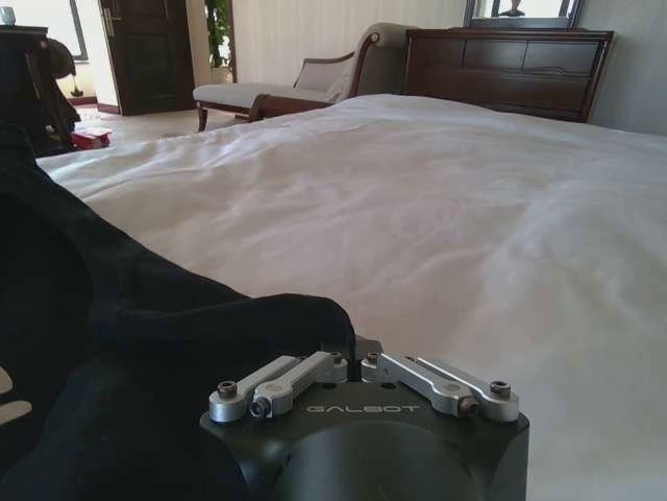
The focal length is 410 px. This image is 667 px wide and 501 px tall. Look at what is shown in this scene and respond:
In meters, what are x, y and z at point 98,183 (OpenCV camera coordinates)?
(-0.277, -0.085, 0.489)

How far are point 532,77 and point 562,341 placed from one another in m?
2.540

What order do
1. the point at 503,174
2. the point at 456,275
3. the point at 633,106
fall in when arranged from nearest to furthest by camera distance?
the point at 456,275 → the point at 503,174 → the point at 633,106

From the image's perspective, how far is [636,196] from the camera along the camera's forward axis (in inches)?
17.91

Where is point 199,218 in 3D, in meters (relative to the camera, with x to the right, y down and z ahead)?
(-0.130, -0.036, 0.413)

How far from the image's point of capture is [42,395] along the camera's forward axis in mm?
212

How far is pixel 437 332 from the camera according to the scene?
0.270m

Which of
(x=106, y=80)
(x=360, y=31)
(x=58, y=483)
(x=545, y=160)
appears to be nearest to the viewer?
(x=58, y=483)

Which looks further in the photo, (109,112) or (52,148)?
(109,112)

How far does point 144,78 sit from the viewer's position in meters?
4.377

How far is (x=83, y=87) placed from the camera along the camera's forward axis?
14.822ft

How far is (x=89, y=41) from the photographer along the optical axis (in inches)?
165.40

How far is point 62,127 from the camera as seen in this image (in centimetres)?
296.8

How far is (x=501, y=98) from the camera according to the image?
8.060 feet

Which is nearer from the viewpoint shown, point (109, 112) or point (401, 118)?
point (401, 118)

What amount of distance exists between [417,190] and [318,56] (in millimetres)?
3557

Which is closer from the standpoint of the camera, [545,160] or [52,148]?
[545,160]

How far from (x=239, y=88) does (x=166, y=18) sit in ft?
5.435

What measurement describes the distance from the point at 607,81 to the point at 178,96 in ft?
13.685

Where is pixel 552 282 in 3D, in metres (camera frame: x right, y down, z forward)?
(0.173, 0.022, 0.313)

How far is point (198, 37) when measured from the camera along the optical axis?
4668 millimetres

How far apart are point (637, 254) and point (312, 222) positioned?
0.291 m

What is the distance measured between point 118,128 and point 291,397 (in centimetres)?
432.6
